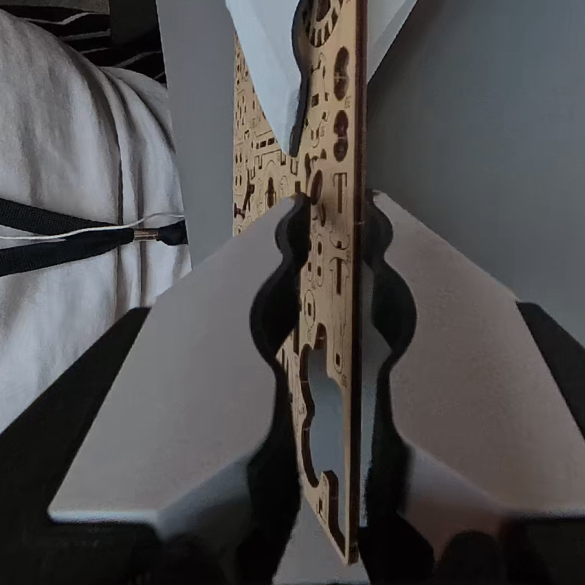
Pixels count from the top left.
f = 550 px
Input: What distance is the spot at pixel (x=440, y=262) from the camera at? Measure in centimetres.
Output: 10.3
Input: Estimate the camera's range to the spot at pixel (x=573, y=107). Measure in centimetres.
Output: 16.4
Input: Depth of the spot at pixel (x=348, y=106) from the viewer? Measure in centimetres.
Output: 12.7
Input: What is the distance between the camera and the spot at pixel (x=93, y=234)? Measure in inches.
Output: 13.4
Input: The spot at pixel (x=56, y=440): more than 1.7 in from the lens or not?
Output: Yes
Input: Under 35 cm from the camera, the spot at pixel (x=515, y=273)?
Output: Yes
